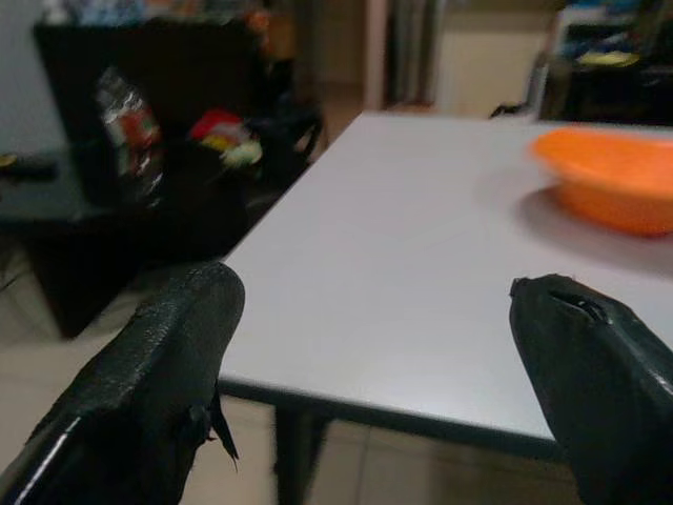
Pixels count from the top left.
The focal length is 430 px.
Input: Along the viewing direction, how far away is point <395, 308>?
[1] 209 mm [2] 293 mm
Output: [2] 293 mm
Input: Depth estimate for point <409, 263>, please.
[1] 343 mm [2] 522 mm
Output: [1] 343 mm
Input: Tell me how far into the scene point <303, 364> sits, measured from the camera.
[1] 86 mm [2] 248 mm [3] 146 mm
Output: [2] 248 mm
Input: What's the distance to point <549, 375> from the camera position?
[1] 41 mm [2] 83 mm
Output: [2] 83 mm
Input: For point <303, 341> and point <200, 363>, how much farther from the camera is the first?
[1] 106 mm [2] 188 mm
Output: [2] 188 mm
